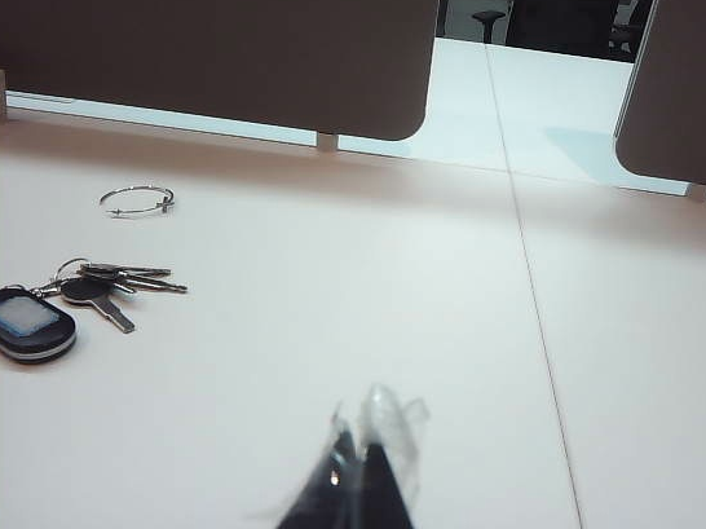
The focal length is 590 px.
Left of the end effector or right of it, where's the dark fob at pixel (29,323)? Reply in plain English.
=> Easy: left.
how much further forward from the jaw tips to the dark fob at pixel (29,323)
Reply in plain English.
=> 0.196 meters.
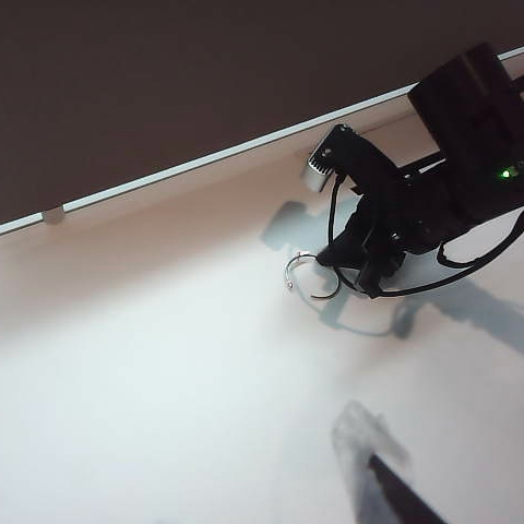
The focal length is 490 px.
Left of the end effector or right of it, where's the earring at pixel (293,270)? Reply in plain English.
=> Easy: right.
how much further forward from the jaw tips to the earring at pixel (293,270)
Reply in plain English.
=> 0.369 meters.
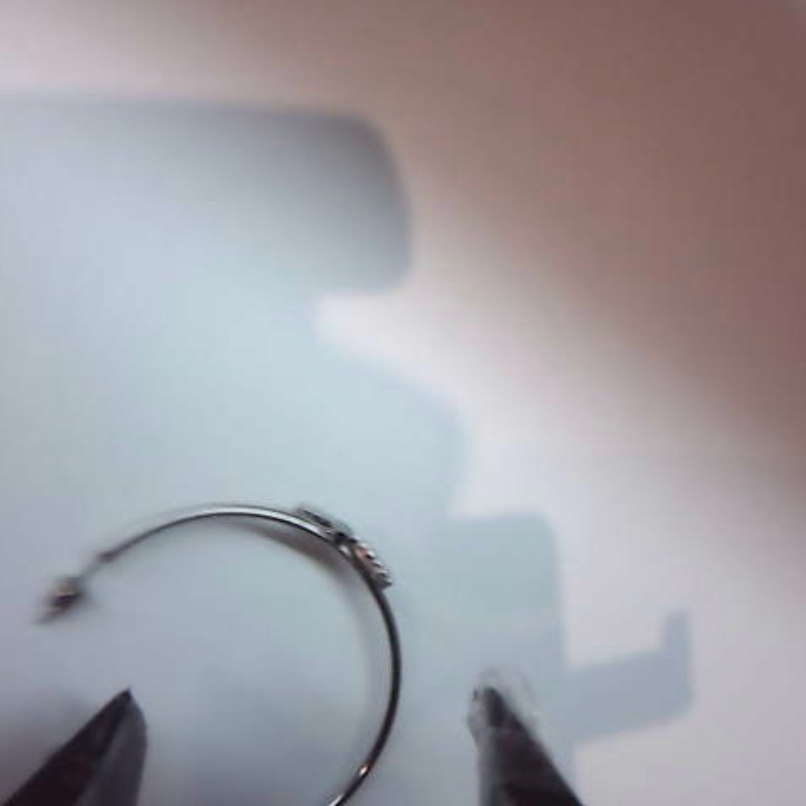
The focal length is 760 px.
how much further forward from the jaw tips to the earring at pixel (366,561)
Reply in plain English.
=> 0.034 meters.
